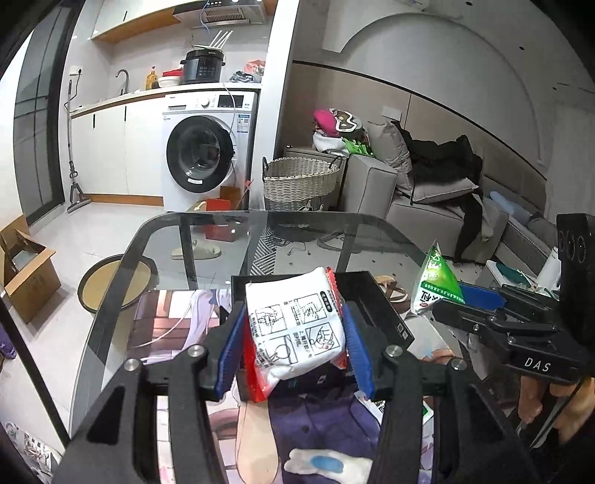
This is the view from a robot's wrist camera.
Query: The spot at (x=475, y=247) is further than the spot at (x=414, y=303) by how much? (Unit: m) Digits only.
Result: 1.24
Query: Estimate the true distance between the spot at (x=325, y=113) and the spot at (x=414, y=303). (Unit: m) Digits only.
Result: 1.63
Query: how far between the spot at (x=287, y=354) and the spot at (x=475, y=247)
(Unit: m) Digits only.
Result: 1.92
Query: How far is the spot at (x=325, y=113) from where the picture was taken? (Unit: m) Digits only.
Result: 1.43
